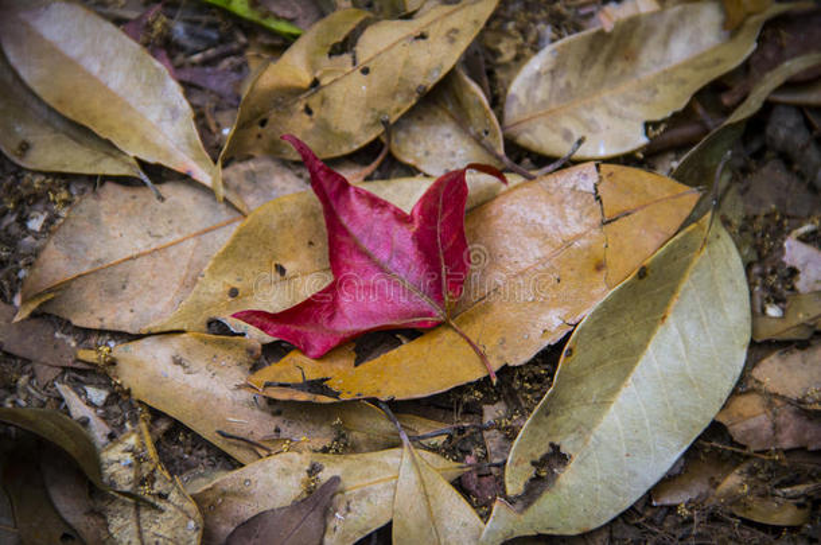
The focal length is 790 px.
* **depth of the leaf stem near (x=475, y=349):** 16.8 centimetres
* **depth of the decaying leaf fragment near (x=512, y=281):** 17.2 centimetres
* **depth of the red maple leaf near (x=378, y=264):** 17.0 centimetres
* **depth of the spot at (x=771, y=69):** 19.2 centimetres
